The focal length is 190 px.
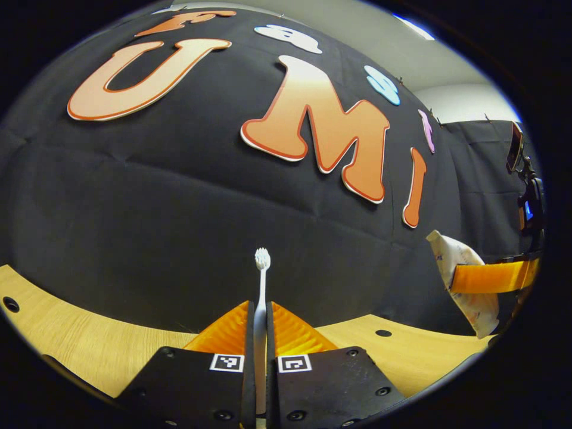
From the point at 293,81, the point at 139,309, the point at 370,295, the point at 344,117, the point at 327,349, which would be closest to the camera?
the point at 327,349

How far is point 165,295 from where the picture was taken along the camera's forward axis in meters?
0.219

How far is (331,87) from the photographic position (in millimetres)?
336

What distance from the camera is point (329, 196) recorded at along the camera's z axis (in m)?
0.340

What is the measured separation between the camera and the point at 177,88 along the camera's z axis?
198mm

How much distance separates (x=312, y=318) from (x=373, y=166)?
0.413 m

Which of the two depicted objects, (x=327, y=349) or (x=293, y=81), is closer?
(x=327, y=349)

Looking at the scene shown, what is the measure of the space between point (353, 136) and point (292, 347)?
41.6 centimetres

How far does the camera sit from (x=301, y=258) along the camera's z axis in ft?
1.063

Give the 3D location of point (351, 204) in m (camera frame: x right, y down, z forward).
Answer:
(0.133, -0.023, 0.371)

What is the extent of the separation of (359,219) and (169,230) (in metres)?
0.357

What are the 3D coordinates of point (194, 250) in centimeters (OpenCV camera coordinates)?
(-12.5, 5.7, 23.7)

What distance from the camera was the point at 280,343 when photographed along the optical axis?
0.237 ft

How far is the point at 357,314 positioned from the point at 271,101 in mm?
637

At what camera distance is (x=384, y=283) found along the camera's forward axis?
49.9cm

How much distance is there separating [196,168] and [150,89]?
0.182 meters

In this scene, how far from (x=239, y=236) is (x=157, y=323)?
0.225 m

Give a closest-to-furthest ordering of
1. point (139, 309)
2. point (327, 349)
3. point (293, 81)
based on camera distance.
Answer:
point (327, 349) → point (139, 309) → point (293, 81)

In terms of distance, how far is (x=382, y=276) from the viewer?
484mm

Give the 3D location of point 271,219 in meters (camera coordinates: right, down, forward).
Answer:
(-0.022, 0.009, 0.289)

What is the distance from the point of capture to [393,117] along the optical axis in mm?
465

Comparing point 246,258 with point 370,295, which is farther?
point 370,295

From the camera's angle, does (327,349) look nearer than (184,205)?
Yes
